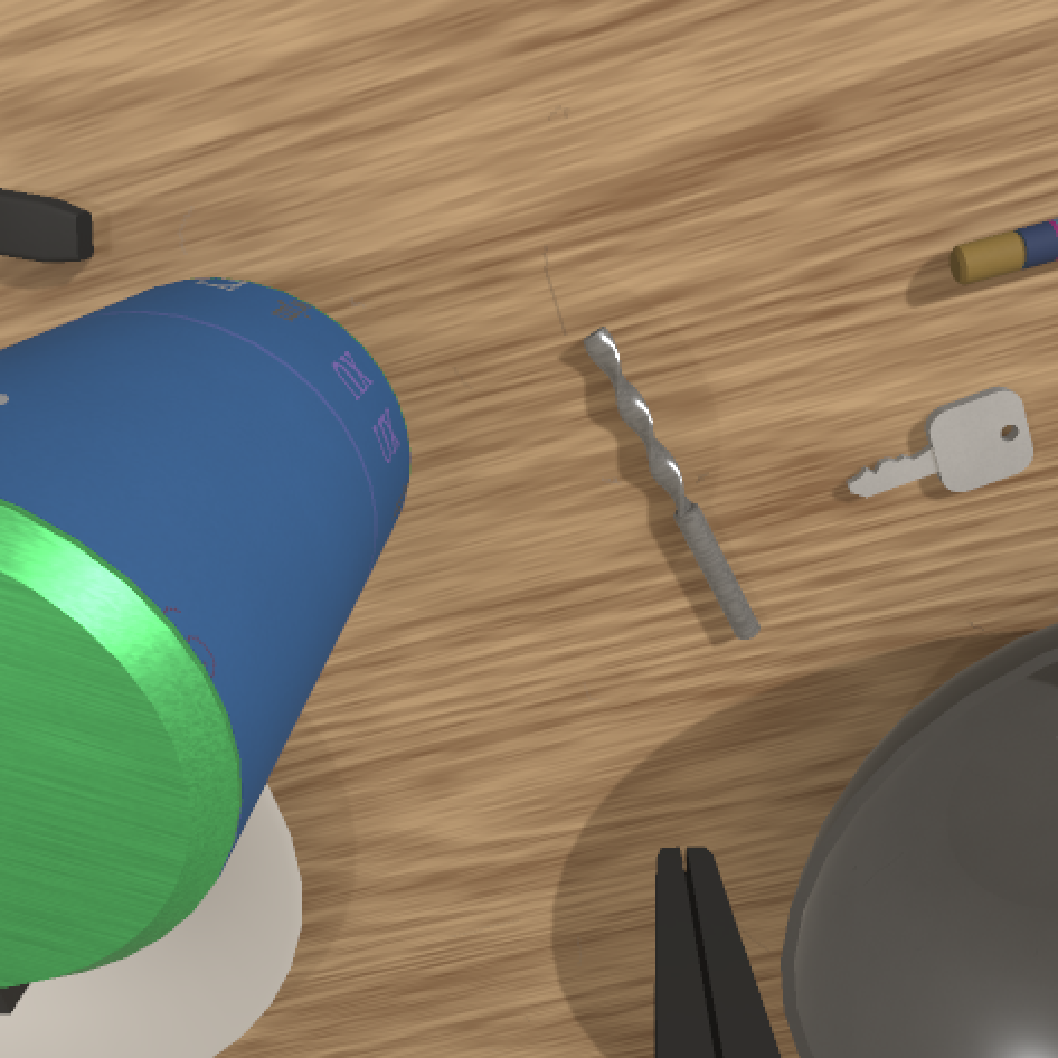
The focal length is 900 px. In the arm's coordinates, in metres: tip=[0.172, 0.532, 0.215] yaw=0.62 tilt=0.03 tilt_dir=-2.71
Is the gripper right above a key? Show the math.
Key: pixel (960, 446)
Going straight down, the gripper lands at: (639, 438)
Offset right in the image ≈ 0.071 m
Offset up in the image ≈ 0.000 m
Image right, in the arm's axes = (cos(yaw), sin(yaw)) = (cos(0.62), sin(0.62)) = (0.814, 0.581)
Image up, in the arm's axes = (-sin(yaw), cos(yaw)) = (-0.581, 0.814)
Move = offset right × image right + offset up × image up = 0.071 × (0.814, 0.581) + 0.000 × (-0.581, 0.814) = (0.058, 0.041) m
Goal = tip + move = (0.172, 0.532) + (0.058, 0.041) = (0.230, 0.573) m
Length of the move = √(0.058² + 0.041²) = 0.071 m
Lined up (within 0.02 m)? 0.071 ≥ 0.02, so no
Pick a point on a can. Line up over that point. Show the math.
Can: pixel (164, 596)
Going straight down, the gripper lands at: (639, 438)
Offset right in the image ≈ -0.057 m
Offset up in the image ≈ 0.018 m, ignoring height (the point only appears below the landing spot because of the viewpoint)
Image right, in the arm's axes = (cos(yaw), sin(yaw)) = (cos(0.62), sin(0.62)) = (0.814, 0.581)
Image up, in the arm's axes = (-sin(yaw), cos(yaw)) = (-0.581, 0.814)
Move = offset right × image right + offset up × image up = -0.057 × (0.814, 0.581) + 0.018 × (-0.581, 0.814) = (-0.057, -0.018) m
Goal = tip + move = (0.172, 0.532) + (-0.057, -0.018) = (0.115, 0.514) m
Length of the move = √((-0.057)² + (-0.018)²) = 0.060 m
Lined up to begin with (within 0.02 m)? 0.060 ≥ 0.02, so no
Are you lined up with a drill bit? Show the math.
Drill bit: pixel (674, 484)
Going straight down, the gripper lands at: (639, 438)
Offset right in the image ≈ 0.007 m
Offset up in the image ≈ -0.009 m
Image right, in the arm's axes = (cos(yaw), sin(yaw)) = (cos(0.62), sin(0.62)) = (0.814, 0.581)
Image up, in the arm's axes = (-sin(yaw), cos(yaw)) = (-0.581, 0.814)
Move = offset right × image right + offset up × image up = 0.007 × (0.814, 0.581) + (-0.009) × (-0.581, 0.814) = (0.011, -0.003) m
Goal = tip + move = (0.172, 0.532) + (0.011, -0.003) = (0.183, 0.529) m
Length of the move = √(0.011² + (-0.003)²) = 0.011 m
Lined up (within 0.02 m)? 0.011 < 0.02, so yes
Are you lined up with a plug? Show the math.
Plug: pixel (39, 229)
Going straight down, the gripper lands at: (639, 438)
Offset right in the image ≈ -0.119 m
Offset up in the image ≈ 0.045 m
Image right, in the arm's axes = (cos(yaw), sin(yaw)) = (cos(0.62), sin(0.62)) = (0.814, 0.581)
Image up, in the arm's axes = (-sin(yaw), cos(yaw)) = (-0.581, 0.814)
Move = offset right × image right + offset up × image up = -0.119 × (0.814, 0.581) + 0.045 × (-0.581, 0.814) = (-0.123, -0.033) m
Goal = tip + move = (0.172, 0.532) + (-0.123, -0.033) = (0.049, 0.499) m
Length of the move = √((-0.123)² + (-0.033)²) = 0.127 m
Lined up (within 0.02 m)? 0.127 ≥ 0.02, so no
